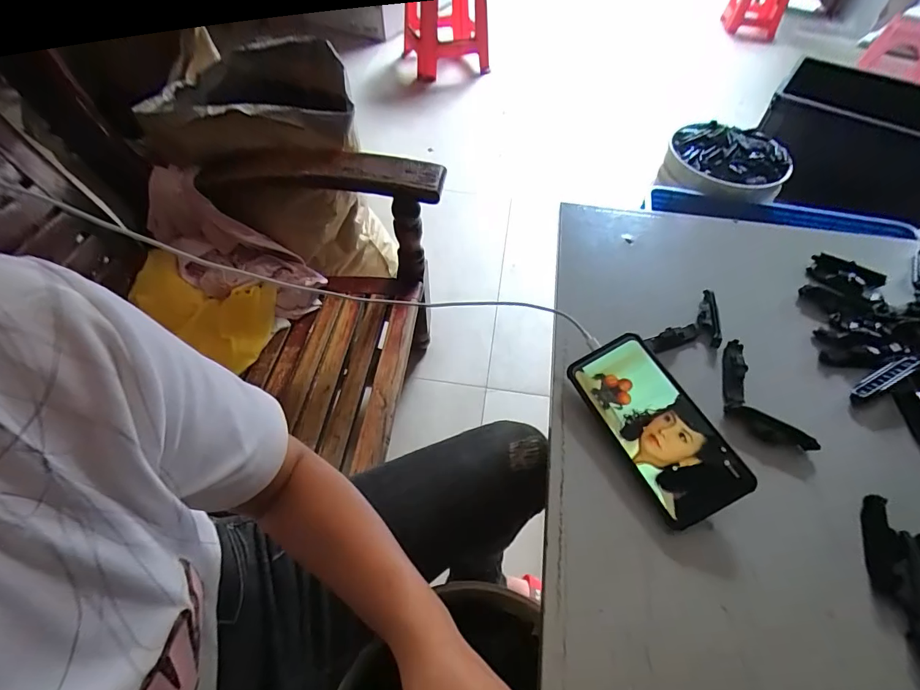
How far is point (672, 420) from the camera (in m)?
0.395
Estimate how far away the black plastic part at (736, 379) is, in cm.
45.1
